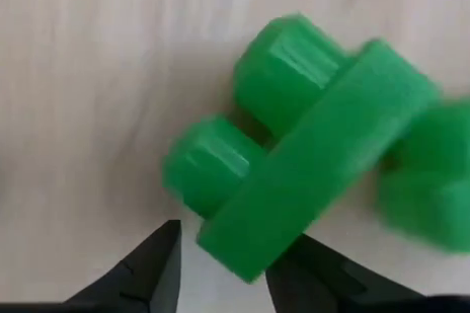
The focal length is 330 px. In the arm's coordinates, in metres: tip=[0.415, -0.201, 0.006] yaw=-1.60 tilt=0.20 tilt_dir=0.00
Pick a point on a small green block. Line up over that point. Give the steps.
Small green block: at (316, 156)
Where the gripper would land: (219, 232)
Offset right in the picture ≈ 0.017 m
Offset up in the picture ≈ 0.029 m
Picture right, in the arm's axes = (cos(yaw), sin(yaw)) = (cos(-1.60), sin(-1.60)) = (-0.029, -1.000)
Picture up, in the arm's axes = (-sin(yaw), cos(yaw)) = (1.000, -0.029)
Move = offset right * picture right + offset up * picture up = 0.017 * (-0.029, -1.000) + 0.029 * (1.000, -0.029) = (0.029, -0.018) m
New position = tip + move = (0.415, -0.201) + (0.029, -0.018) = (0.444, -0.219) m
Distance to move = sqrt(0.029^2 + (-0.018)^2) = 0.034 m
Lined up before moving (within 0.02 m)? 0.034 >= 0.02, so no
